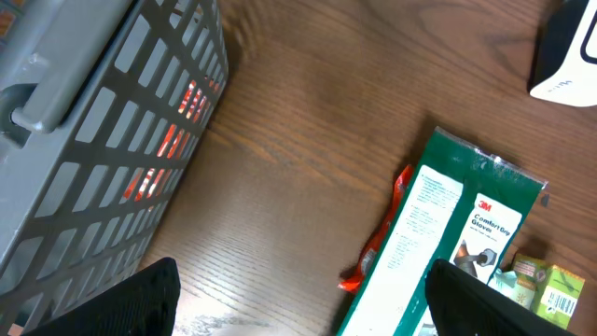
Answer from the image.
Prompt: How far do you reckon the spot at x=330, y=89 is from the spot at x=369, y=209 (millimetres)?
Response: ~157 millimetres

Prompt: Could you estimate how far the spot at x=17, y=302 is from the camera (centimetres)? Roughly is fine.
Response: ~14 centimetres

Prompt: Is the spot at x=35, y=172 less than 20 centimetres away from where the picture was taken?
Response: yes

